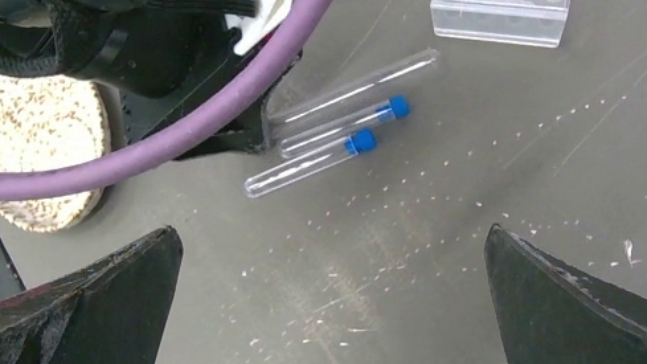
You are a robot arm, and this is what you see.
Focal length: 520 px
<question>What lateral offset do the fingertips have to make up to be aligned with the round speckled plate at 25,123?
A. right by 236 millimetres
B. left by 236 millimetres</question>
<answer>B</answer>
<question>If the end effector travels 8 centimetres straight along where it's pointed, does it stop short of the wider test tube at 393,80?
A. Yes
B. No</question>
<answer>A</answer>
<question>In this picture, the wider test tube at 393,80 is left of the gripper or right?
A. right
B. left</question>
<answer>A</answer>
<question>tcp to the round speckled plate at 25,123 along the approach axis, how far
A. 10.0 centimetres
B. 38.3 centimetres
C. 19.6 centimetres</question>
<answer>C</answer>
